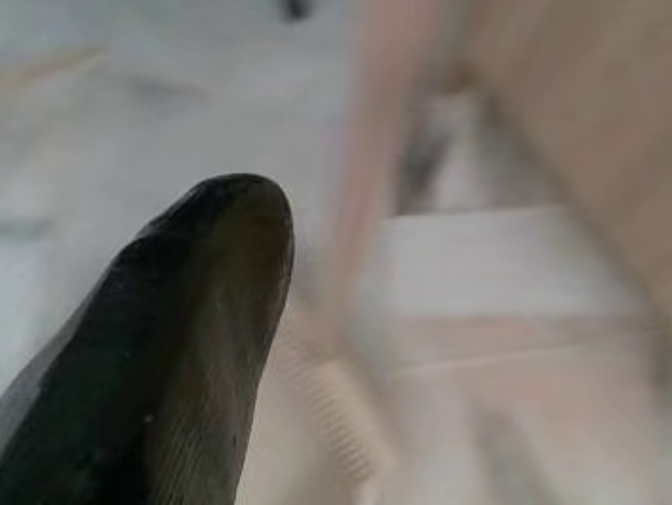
The spot at pixel (96, 90) or the spot at pixel (269, 282): which one is nearer the camera? Answer: the spot at pixel (269, 282)
The spot at pixel (494, 109) or the spot at pixel (665, 63): which one is nearer the camera? Answer: the spot at pixel (665, 63)
What is the distance between the camera and the spot at pixel (419, 246)? Answer: 810 millimeters
